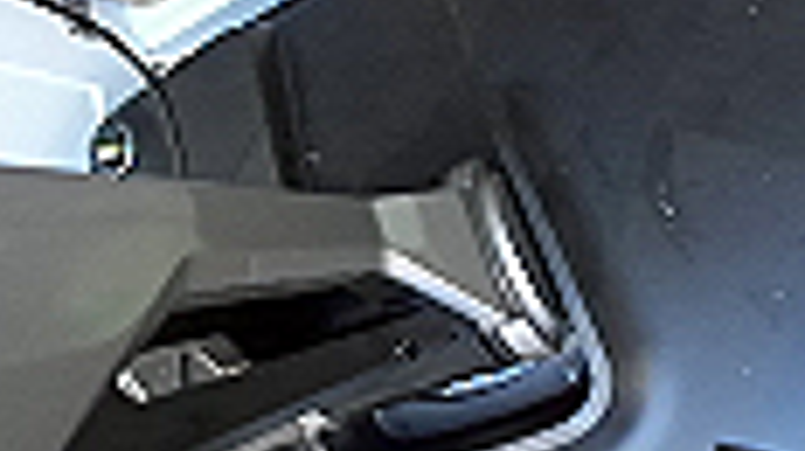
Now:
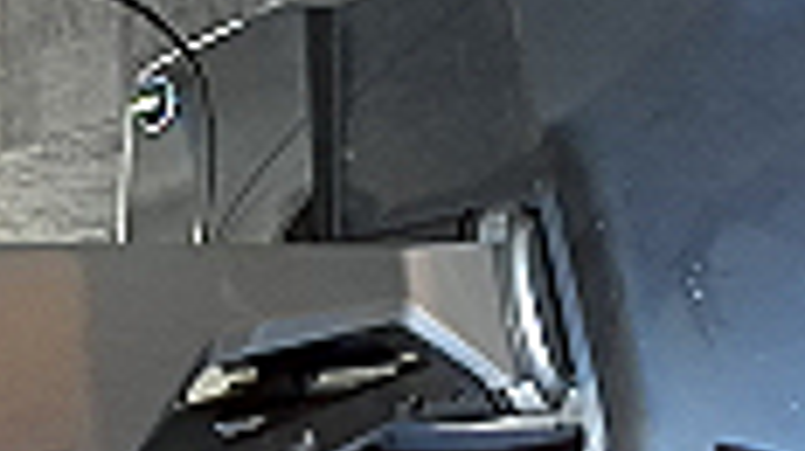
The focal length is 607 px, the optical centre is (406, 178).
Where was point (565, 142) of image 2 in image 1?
[515, 96]
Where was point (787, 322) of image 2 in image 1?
[756, 220]
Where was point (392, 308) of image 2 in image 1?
[369, 259]
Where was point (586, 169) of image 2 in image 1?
[540, 120]
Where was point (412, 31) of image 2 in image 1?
[353, 32]
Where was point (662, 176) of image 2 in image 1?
[612, 111]
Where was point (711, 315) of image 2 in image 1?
[685, 230]
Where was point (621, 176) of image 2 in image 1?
[573, 119]
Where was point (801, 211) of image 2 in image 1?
[746, 113]
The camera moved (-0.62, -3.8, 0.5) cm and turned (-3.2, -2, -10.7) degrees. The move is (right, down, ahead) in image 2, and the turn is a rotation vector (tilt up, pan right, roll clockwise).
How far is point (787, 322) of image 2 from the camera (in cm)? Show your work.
Same point in image 1: (756, 220)
Lens distortion: small
With the camera's turn undone = (756, 220) rotated by (3.2, 2, 10.7) degrees = (772, 254)
Parallax in y = 254 - 322 = -68 px
Pixels from centre = 254 - 178 = 76 px
Depth = (focal length * move down - pixels from centre * move ahead) / parallax = (607 * (-3.8) - 76 * 0.5) / (-68) = (-2306.6 - 38) / (-68) = -2344.6 / (-68) = 34.5 cm
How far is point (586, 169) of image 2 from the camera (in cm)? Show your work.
Same point in image 1: (540, 120)
Lens distortion: small
With the camera's turn undone = (540, 120) rotated by (3.2, 2, 10.7) degrees = (575, 113)
Parallax in y = 113 - 169 = -56 px
Pixels from centre = 113 - 178 = -65 px
Depth = (focal length * move down - pixels from centre * move ahead) / parallax = (607 * (-3.8) - (-65) * 0.5) / (-56) = (-2306.6 - (-32.5)) / (-56) = -2274.1 / (-56) = 40.6 cm
